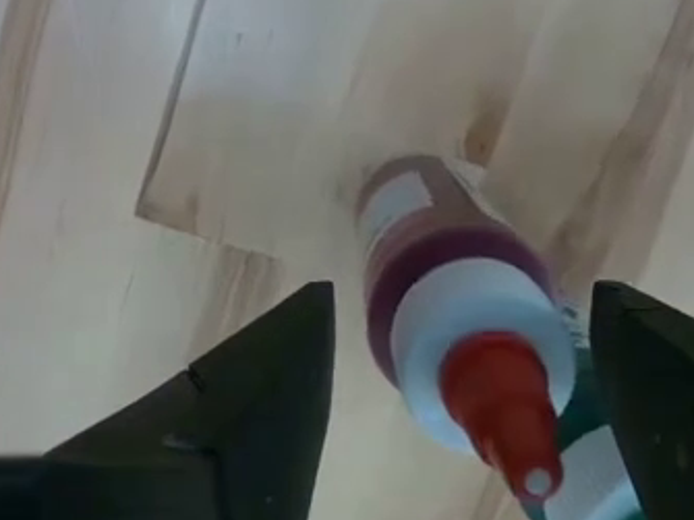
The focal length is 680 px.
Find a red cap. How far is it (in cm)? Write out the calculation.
Position in the image: (492, 371)
Edge pixels: (470, 436), (548, 397)
Apparent size = √((548 − 470)² + (436 − 397)²) = 87 px
True size ≈ 1.1 cm
Depth = focal length × true size ÷ apparent size = 680 × 1.1 ÷ 87 = 8.6 cm
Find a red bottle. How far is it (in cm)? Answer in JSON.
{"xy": [469, 332], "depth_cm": 9.6}
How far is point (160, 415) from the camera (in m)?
0.064
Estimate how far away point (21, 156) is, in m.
0.176
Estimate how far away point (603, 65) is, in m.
0.187
